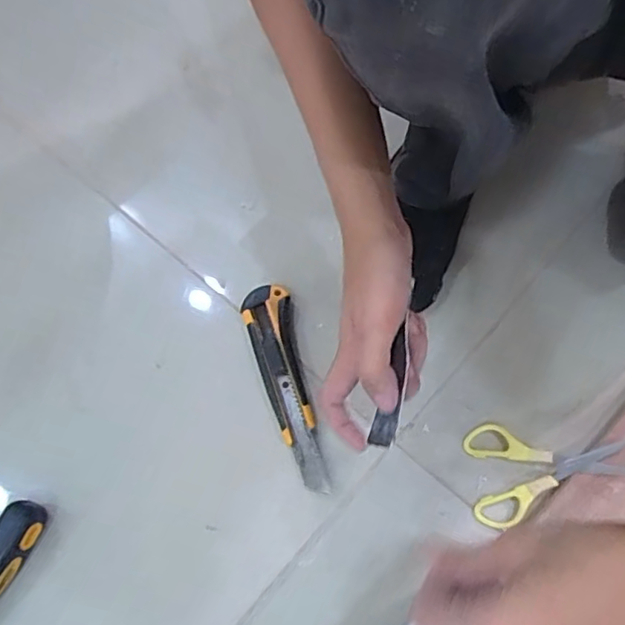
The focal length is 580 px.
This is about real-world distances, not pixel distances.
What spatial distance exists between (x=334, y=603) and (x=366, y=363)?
20.9 cm

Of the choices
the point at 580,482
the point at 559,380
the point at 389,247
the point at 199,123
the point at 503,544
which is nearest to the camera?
the point at 503,544

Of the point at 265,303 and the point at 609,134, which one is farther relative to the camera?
the point at 609,134

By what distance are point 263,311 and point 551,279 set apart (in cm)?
25.3

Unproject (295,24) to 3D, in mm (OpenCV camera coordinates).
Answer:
(-8, -163, 349)

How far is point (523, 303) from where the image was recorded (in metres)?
0.49

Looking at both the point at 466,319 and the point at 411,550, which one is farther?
the point at 466,319

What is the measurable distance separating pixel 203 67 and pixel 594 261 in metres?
0.44

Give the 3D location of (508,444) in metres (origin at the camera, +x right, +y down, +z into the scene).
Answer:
(0.154, 0.104, 0.434)

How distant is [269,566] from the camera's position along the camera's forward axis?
43.1 centimetres

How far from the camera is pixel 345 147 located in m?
0.35

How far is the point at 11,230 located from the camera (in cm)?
56.1

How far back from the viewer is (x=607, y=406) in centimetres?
44.8

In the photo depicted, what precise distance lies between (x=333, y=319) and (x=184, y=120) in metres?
0.28

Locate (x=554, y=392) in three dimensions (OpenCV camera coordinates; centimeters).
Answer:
(19.9, 6.6, 45.8)

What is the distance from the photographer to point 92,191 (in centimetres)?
58.7

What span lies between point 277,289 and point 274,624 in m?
0.26

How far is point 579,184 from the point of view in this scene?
1.753 feet

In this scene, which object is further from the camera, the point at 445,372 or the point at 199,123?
the point at 199,123

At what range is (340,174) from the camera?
346 mm

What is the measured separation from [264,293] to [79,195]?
8.61 inches

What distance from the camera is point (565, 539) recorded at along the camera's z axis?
232mm

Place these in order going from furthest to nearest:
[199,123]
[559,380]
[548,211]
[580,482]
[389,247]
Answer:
1. [199,123]
2. [548,211]
3. [559,380]
4. [580,482]
5. [389,247]
